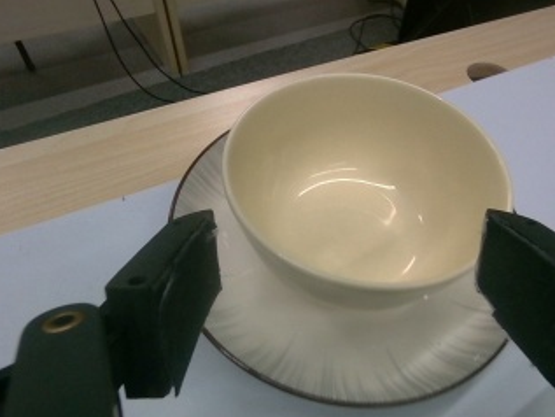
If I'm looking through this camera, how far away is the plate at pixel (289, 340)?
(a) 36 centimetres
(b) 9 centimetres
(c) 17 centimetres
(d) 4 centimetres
(c) 17 centimetres
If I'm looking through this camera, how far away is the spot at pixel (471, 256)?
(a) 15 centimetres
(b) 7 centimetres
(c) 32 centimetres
(a) 15 centimetres
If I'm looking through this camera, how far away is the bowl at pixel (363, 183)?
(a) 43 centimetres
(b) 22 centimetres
(b) 22 centimetres
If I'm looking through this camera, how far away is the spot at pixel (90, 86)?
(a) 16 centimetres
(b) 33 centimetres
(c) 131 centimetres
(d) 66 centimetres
(c) 131 centimetres
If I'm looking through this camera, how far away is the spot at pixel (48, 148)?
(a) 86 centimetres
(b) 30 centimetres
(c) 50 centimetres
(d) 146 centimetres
(b) 30 centimetres
